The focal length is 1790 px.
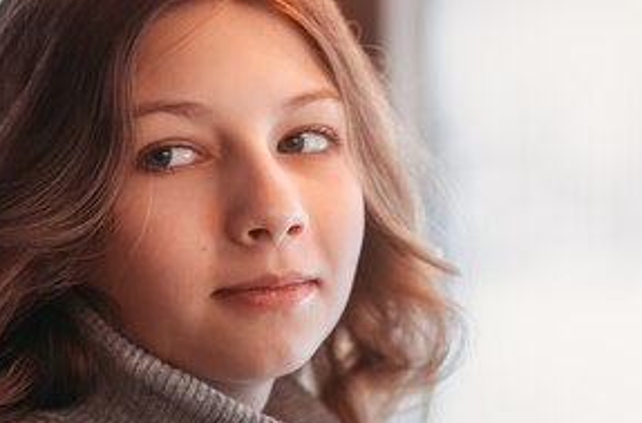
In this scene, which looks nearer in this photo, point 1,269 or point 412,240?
point 1,269

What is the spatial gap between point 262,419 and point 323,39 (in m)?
0.19

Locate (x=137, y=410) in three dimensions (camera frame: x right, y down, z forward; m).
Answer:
(-0.08, 0.09, 0.77)

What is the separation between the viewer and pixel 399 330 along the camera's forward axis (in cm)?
103

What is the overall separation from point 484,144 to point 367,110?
6.14 ft

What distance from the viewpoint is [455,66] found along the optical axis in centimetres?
286

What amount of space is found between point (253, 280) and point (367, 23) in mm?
2211

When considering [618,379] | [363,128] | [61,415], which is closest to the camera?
[61,415]

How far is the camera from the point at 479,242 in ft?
9.03

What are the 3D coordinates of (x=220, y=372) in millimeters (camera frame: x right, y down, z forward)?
(-44, 71, 787)

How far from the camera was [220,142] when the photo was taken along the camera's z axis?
0.78 metres

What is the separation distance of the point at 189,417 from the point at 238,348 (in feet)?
0.12

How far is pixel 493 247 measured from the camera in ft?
9.00

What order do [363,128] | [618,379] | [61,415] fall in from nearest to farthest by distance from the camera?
1. [61,415]
2. [363,128]
3. [618,379]

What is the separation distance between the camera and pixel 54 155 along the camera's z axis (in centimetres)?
81

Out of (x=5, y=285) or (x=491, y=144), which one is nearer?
(x=5, y=285)

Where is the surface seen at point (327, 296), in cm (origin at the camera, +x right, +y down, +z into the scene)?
(0, 4, 81)

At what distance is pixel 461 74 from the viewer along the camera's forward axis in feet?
9.32

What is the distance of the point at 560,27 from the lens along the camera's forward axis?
2.63 m

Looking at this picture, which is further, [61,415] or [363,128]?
[363,128]

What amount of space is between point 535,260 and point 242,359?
194 centimetres

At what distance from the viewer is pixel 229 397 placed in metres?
0.79

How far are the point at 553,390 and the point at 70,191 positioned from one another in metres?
1.95
